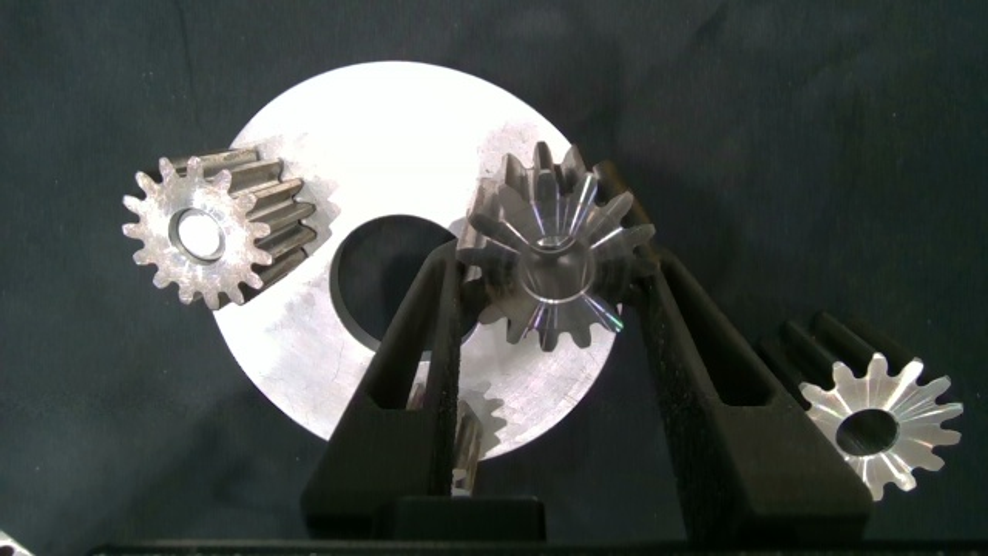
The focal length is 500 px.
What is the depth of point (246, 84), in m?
0.155
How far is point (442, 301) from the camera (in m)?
0.101
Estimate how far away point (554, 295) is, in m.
0.104
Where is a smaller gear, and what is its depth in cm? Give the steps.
Position in the image: (221, 230)
Opposite edges: (211, 154), (227, 300)
Size in pixels = sqrt((227 - 211)**2 + (300 - 154)**2) = 147 px
True size ~ 4.0 cm
Depth = focal length * true size / size in pixels = 500 * 4.0 / 147 = 13.6 cm
